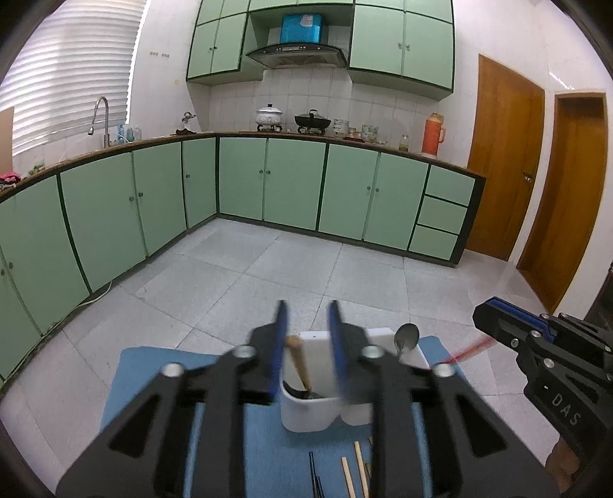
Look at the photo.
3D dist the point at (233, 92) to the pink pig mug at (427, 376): Not in the image.
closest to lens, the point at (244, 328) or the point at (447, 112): The point at (244, 328).
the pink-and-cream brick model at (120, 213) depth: No pink-and-cream brick model visible.
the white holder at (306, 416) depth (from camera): 0.19 meters.
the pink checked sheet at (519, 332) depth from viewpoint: No pink checked sheet in view.
